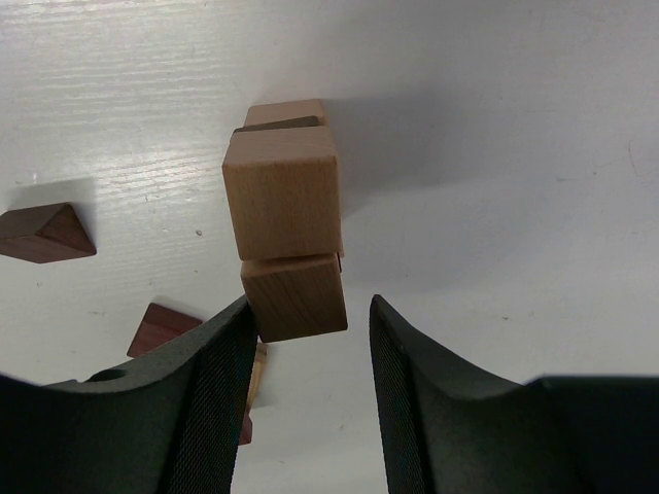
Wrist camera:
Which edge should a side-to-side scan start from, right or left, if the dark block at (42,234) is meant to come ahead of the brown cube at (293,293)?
left
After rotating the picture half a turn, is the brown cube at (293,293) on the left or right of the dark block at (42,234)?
left
